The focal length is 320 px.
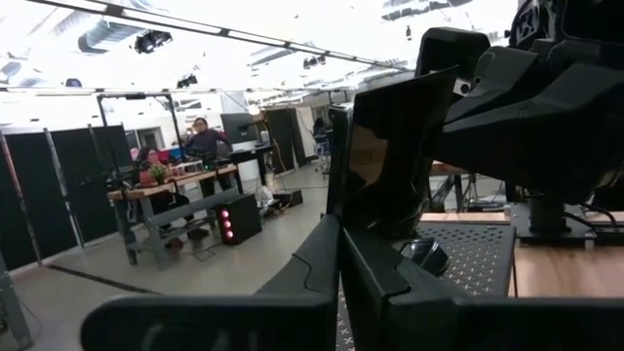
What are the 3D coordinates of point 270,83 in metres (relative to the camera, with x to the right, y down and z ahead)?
(-0.692, -1.509, 4.995)

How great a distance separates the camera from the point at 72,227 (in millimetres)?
3876

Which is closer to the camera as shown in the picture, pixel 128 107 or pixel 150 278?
pixel 150 278

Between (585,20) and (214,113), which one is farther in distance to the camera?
(214,113)

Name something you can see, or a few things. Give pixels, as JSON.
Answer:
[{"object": "square mini shaped plate", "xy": [391, 146]}]

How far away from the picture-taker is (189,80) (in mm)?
4517

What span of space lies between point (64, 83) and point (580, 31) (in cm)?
494.0

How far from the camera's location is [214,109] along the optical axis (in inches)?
183.36

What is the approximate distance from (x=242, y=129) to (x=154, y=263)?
2156mm

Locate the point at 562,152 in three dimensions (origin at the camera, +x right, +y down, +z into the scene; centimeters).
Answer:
(10.9, -1.1, 13.7)

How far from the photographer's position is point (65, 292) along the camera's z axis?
3015 millimetres

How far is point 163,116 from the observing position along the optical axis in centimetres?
430.0

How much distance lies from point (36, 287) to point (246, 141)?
2902mm

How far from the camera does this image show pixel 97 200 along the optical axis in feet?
13.107

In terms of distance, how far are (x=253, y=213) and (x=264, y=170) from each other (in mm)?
980

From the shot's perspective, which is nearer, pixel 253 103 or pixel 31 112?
pixel 31 112

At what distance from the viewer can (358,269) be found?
0.078 meters

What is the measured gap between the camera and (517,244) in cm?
62.9
